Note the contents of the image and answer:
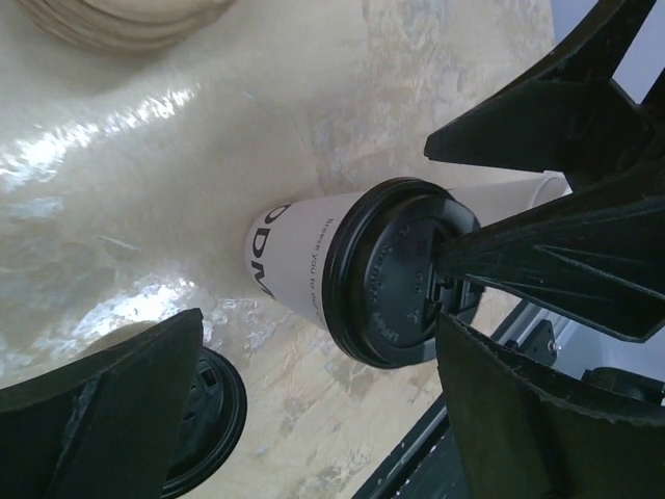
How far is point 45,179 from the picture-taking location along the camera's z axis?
7.44 inches

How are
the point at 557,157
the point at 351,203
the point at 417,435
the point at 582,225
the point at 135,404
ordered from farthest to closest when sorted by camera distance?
the point at 417,435 → the point at 557,157 → the point at 351,203 → the point at 582,225 → the point at 135,404

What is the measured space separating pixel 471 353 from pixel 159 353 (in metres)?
0.084

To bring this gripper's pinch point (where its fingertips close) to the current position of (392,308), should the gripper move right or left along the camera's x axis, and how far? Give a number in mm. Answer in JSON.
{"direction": "right", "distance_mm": 31}

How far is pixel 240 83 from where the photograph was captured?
0.243 meters

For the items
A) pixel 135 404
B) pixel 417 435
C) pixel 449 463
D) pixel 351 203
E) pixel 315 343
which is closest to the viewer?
pixel 135 404

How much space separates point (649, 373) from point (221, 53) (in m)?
0.799

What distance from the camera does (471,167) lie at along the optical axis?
0.402 metres

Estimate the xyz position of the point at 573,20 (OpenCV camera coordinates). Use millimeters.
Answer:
(291, -289, 498)

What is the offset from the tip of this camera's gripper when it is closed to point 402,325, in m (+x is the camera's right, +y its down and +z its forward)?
(0.036, 0.007, 0.029)

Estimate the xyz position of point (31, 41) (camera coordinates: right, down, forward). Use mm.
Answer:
(-138, -95, 180)

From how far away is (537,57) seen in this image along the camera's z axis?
1.513ft

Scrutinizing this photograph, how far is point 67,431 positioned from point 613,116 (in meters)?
0.233

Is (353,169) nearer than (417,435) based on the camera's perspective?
Yes

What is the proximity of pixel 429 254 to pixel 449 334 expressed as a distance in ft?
0.198

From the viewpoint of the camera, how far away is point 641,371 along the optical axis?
67.9cm

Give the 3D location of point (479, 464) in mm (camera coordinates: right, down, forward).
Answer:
(35, 53, 100)

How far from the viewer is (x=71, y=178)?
0.195 meters

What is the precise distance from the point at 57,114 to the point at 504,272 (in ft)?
0.695

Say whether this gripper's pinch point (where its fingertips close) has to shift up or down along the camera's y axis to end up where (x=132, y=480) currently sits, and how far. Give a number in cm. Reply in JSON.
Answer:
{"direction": "down", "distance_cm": 3.0}

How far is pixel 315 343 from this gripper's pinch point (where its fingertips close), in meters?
0.159

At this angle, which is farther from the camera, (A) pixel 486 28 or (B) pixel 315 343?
(A) pixel 486 28

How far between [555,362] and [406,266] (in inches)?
19.99

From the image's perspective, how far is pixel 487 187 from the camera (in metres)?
0.320

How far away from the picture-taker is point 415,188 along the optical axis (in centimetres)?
17.7

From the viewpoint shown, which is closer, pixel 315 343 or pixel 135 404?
pixel 135 404

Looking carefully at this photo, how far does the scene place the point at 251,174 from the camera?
0.836ft
